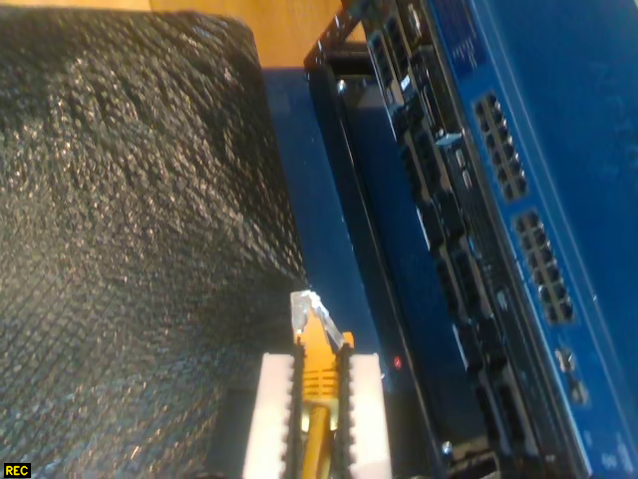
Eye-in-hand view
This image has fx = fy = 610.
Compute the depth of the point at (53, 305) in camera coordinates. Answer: approximately 19.0 inches
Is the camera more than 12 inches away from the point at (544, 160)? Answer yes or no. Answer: yes
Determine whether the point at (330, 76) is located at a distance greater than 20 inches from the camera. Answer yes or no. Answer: yes
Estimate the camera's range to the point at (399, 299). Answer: approximately 24.9 inches
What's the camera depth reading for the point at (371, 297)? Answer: approximately 25.9 inches
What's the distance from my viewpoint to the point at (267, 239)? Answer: approximately 23.1 inches
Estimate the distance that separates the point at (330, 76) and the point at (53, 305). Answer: approximately 15.0 inches
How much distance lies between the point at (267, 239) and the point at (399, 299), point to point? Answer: approximately 6.0 inches
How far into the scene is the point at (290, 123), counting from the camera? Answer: approximately 26.8 inches
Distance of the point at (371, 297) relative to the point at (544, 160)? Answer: approximately 10.3 inches
